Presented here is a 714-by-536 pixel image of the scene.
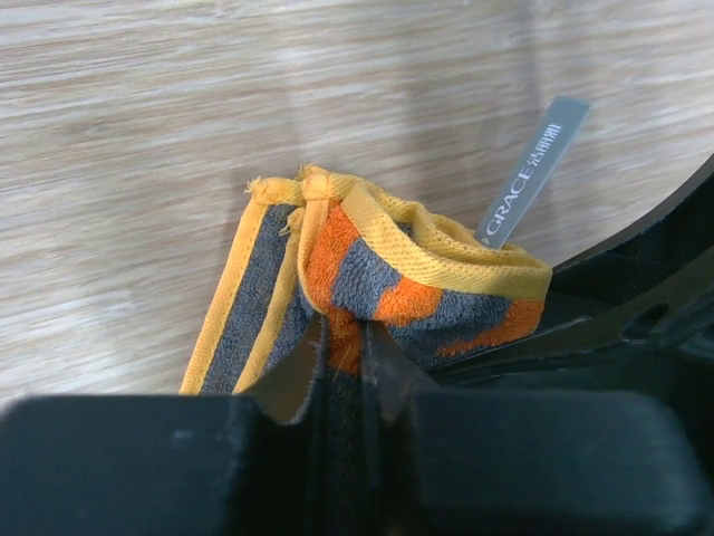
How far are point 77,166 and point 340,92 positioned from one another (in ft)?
0.283

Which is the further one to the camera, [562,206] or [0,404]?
[562,206]

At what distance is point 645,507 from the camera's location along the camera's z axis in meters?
0.029

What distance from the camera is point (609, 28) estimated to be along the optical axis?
0.173m

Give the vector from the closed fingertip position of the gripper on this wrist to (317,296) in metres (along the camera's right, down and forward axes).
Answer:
(-0.008, -0.011, -0.022)

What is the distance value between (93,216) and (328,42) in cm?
9.4

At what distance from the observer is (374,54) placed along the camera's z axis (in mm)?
150

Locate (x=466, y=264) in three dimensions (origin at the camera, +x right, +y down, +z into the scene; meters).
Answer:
(0.030, -0.002, 0.122)

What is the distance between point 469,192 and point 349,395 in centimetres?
9.0

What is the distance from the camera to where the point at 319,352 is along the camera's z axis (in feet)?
0.347

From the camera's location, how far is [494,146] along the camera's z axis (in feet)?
0.551

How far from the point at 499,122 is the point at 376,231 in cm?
8.1

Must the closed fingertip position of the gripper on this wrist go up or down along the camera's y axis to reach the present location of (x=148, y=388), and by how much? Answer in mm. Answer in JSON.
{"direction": "down", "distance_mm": 22}

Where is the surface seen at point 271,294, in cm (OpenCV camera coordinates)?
(-2.7, 0.8, 13.9)

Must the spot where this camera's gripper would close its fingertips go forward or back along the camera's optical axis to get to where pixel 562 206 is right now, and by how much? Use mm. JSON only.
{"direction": "forward", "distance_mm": 31}

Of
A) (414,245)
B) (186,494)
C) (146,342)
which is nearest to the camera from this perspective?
(186,494)

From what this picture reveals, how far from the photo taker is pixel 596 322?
0.093 metres

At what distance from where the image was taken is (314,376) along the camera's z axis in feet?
0.294

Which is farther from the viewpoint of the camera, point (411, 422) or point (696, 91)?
point (696, 91)

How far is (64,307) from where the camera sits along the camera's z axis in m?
0.137

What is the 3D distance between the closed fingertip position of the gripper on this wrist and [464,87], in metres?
0.096

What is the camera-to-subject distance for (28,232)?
0.131 meters

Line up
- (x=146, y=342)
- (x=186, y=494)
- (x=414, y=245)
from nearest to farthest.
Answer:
(x=186, y=494) → (x=414, y=245) → (x=146, y=342)

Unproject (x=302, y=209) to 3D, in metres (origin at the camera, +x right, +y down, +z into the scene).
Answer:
(-0.018, -0.019, 0.139)

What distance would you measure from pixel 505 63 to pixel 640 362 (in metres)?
0.123

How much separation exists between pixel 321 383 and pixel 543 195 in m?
0.132

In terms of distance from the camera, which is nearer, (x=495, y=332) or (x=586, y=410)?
(x=586, y=410)
